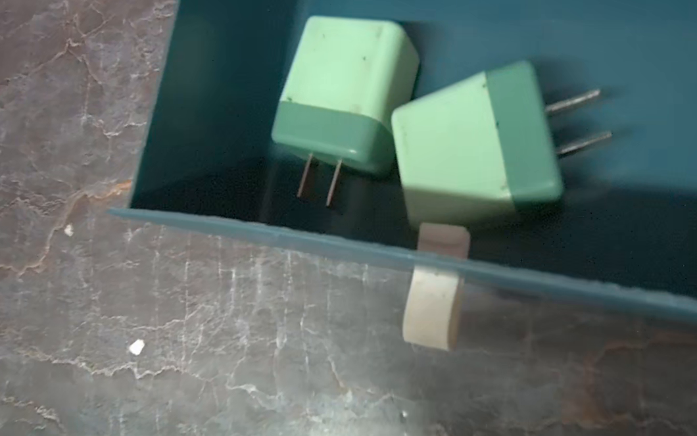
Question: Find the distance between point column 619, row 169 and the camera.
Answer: 13.4 centimeters.

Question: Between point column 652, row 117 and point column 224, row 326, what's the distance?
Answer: 17.5 centimeters.

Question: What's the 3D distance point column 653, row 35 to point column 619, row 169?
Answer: 4.3 centimeters.

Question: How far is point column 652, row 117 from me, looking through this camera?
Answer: 13.3 centimeters.

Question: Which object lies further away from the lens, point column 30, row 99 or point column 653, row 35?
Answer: Point column 30, row 99.

